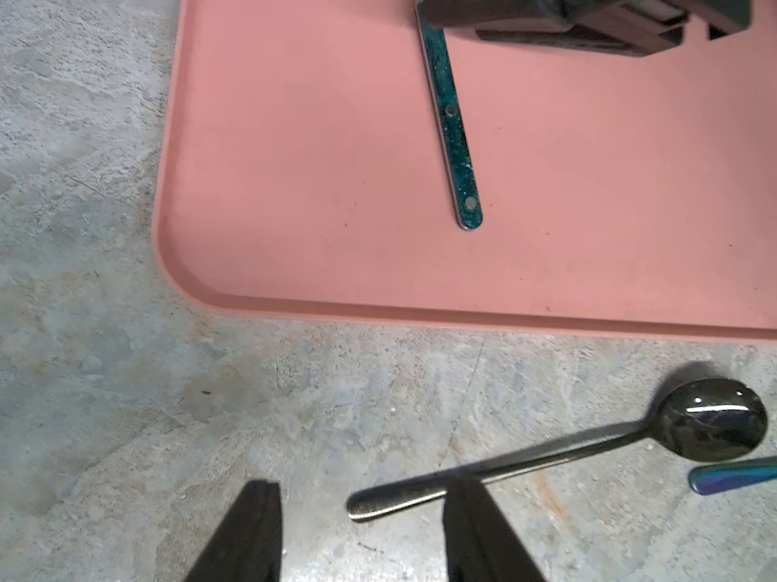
- If you kept only the pixel columns with index below width / 2, would the part of the pink tray near (662, 224) still be visible?
- no
- Which side of the teal handle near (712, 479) do I nudge, left or right, so it ends up closer to the middle of the image?
- right
- To reach the teal handle from the image centre, should the gripper move towards or away from the image's left edge?
- away from
